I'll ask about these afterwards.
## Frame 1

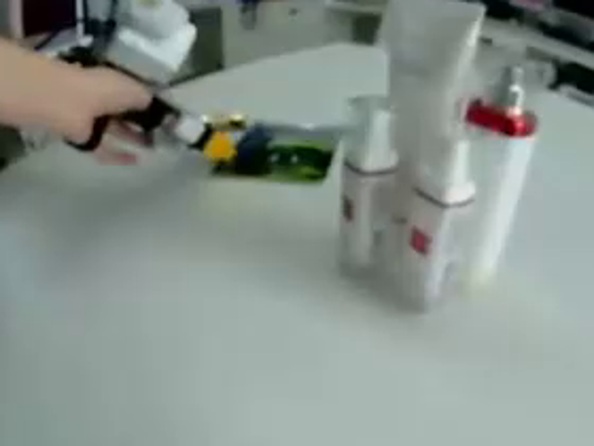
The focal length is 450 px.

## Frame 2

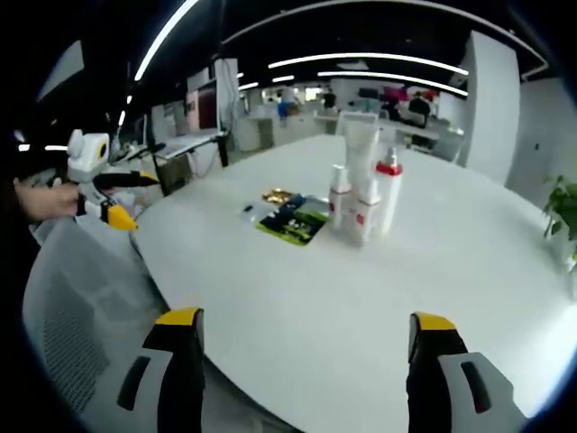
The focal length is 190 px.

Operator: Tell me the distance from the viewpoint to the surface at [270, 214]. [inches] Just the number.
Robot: 15.3
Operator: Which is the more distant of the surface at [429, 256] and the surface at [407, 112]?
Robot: surface at [407, 112]
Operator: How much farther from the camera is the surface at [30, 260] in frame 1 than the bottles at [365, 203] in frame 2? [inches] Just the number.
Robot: 3.4
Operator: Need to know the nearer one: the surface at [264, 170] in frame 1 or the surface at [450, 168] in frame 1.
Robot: surface at [450, 168] in frame 1
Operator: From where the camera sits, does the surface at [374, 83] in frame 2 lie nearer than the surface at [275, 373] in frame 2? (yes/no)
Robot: no
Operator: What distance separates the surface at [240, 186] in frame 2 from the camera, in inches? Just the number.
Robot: 20.6
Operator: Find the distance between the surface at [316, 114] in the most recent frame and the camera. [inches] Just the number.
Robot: 99.7
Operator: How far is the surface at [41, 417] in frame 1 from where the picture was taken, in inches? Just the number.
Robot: 8.3
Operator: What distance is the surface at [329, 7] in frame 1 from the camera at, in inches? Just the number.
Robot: 99.9
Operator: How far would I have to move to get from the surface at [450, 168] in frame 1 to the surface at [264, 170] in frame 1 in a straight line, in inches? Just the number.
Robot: 9.9
